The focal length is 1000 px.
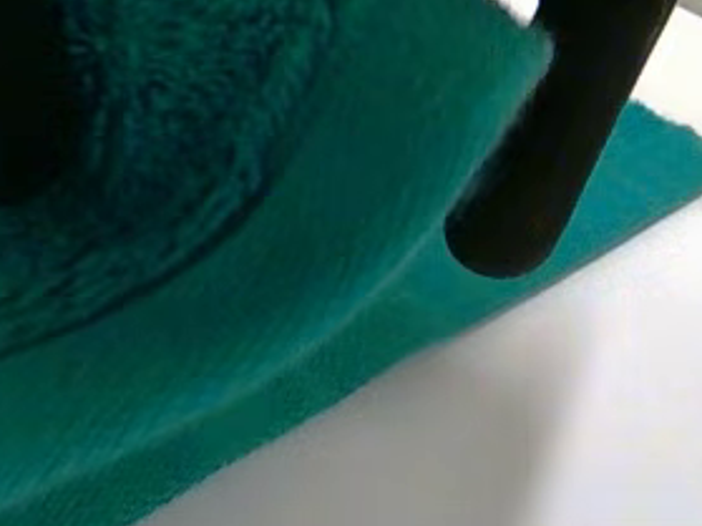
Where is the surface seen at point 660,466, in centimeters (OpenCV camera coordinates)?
(5.3, 3.5, 18.2)

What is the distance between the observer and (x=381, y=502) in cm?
14.7

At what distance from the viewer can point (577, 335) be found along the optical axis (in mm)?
208

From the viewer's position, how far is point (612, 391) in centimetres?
19.6

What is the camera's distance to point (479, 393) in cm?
17.8

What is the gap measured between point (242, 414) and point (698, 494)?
0.276 ft

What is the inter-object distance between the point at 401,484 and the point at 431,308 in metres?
0.045

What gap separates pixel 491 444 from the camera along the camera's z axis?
0.169 metres

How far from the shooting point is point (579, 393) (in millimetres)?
191

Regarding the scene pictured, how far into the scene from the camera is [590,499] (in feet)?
0.550

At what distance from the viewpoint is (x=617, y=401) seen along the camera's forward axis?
193 mm

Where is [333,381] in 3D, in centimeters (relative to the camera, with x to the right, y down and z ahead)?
(-0.3, 1.9, 16.1)

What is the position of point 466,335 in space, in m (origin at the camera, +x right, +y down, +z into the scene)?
(0.021, 0.014, 0.191)

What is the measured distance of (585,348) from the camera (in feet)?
0.670

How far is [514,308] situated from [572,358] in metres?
0.015
